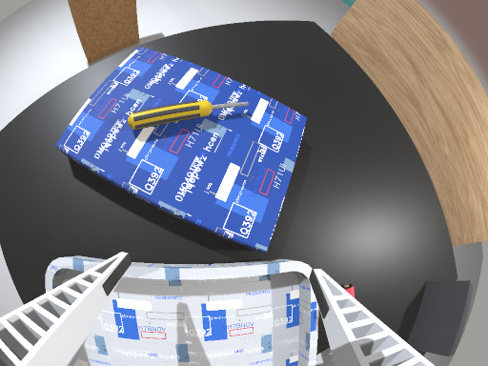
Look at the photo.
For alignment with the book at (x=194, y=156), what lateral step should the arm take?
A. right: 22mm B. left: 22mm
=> B
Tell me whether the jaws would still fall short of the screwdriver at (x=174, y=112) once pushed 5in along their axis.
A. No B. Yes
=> A
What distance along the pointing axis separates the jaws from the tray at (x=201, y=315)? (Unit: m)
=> 0.020m
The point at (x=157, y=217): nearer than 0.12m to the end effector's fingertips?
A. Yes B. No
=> A
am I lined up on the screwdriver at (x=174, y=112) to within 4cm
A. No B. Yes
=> A
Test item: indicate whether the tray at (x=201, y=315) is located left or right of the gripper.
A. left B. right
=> A
